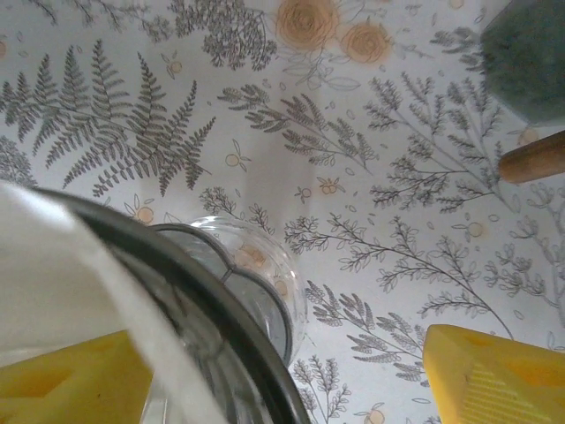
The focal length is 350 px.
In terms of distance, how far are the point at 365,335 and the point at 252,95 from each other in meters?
0.169

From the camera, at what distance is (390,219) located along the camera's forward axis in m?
0.218

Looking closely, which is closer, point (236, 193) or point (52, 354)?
point (52, 354)

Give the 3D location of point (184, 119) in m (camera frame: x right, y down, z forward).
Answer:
(-0.066, -0.060, 0.226)

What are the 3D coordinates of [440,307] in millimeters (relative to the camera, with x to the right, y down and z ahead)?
(98, 60, 215)

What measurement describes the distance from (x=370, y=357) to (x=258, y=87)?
186 millimetres

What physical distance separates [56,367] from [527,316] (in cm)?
24.6

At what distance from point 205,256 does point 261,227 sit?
0.330ft

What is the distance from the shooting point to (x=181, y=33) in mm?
228

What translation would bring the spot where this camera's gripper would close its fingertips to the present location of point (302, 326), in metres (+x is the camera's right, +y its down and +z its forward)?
(0.010, 0.037, 0.124)

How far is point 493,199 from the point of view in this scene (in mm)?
216

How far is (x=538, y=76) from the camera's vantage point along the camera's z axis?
8.44 inches

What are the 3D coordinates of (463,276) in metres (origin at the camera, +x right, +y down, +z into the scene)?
(0.112, 0.040, 0.215)

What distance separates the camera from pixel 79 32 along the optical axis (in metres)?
0.231

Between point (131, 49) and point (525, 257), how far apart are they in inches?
11.38

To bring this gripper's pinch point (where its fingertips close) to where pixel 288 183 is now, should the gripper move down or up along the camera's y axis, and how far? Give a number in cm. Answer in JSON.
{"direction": "up", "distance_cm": 5.4}

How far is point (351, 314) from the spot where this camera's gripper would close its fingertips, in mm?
133

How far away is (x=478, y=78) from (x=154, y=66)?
0.212 m

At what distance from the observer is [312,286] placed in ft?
0.716

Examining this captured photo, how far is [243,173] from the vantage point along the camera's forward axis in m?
0.223

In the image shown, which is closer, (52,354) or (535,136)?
(52,354)

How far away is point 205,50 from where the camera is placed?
0.746 feet

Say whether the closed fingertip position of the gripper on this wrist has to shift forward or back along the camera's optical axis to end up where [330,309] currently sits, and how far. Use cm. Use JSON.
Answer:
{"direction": "forward", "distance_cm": 12.4}

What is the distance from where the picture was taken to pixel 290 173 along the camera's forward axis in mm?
222

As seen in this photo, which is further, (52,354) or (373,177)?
(373,177)
